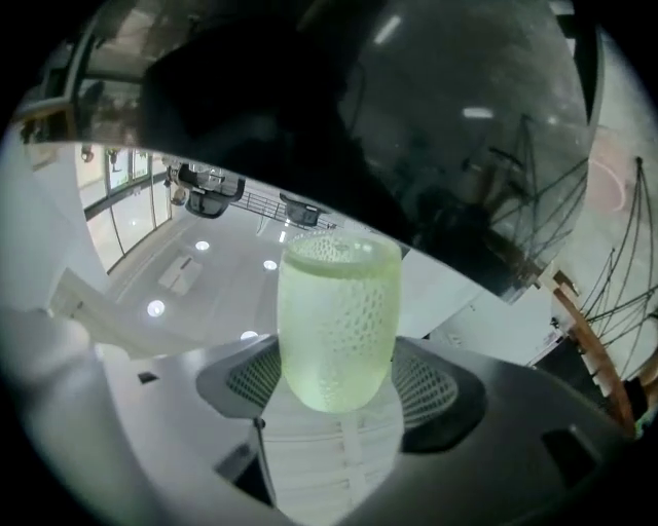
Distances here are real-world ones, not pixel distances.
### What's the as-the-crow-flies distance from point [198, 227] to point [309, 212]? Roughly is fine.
Straight line: 7.1 m.

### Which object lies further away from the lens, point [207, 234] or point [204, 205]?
Looks like point [207, 234].

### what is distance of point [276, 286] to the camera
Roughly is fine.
It's about 6.0 m away.

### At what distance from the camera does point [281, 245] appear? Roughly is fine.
About 6.7 m.

